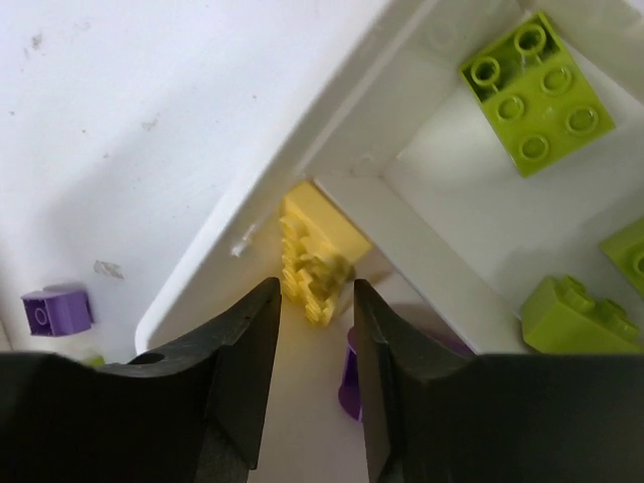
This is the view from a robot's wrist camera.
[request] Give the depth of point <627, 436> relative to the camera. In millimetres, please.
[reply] 30 mm
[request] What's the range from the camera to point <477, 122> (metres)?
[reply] 0.164 m
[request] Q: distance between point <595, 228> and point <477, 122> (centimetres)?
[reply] 6.3 cm
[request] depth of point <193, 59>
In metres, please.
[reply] 0.223 m
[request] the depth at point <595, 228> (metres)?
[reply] 0.153 m
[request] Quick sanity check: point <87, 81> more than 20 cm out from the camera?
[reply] yes
